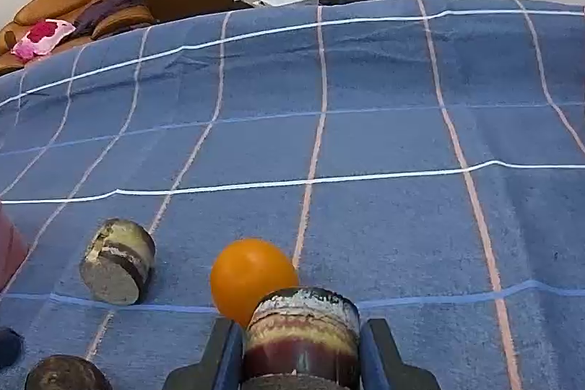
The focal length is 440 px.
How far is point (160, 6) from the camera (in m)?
3.828
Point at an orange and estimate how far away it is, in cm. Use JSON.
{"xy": [249, 268], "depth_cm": 16.9}
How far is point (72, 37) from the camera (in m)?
2.896
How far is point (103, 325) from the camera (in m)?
0.194
